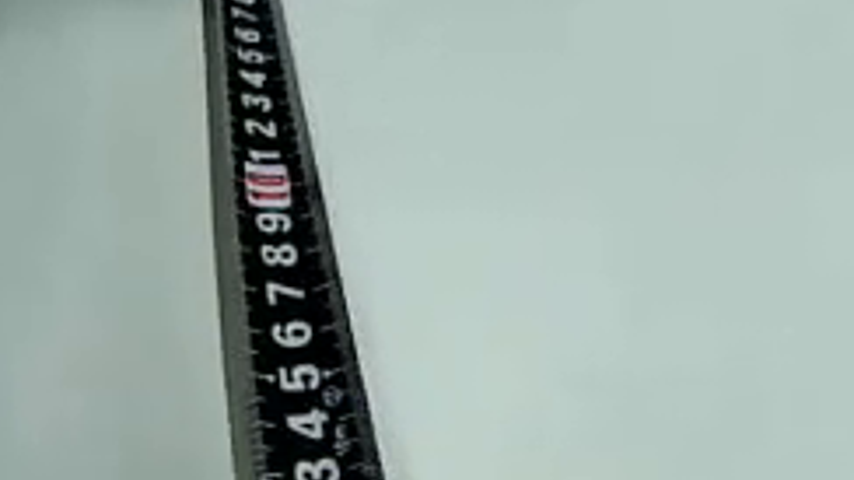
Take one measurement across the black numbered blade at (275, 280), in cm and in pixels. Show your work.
Physical size ≈ 2.5 cm
Endpoints: (222, 292), (335, 267)
Size in the image = √((335 − 222)² + (292 − 267)²) = 116 px
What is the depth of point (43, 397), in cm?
14.9
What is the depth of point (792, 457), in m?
0.143
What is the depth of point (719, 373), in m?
0.156
